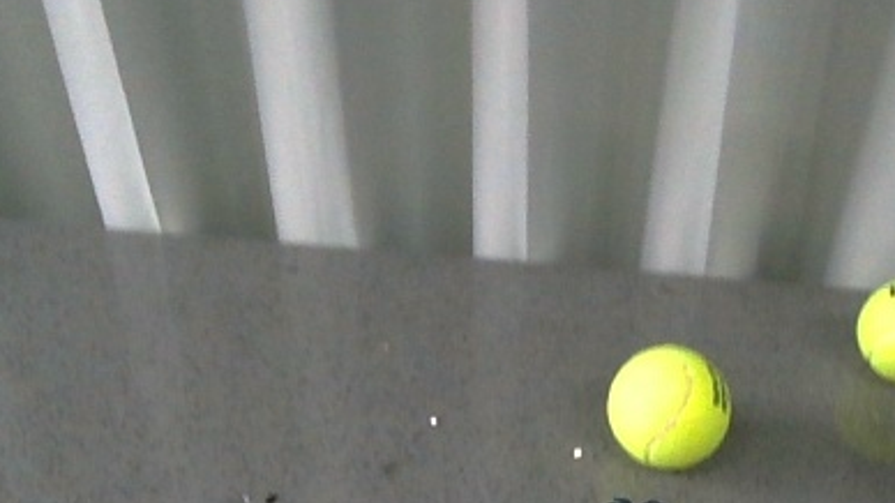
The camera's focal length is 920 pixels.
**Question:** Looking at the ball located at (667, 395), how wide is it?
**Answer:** About 6.7 cm

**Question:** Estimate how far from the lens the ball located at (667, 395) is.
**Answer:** About 48.7 cm

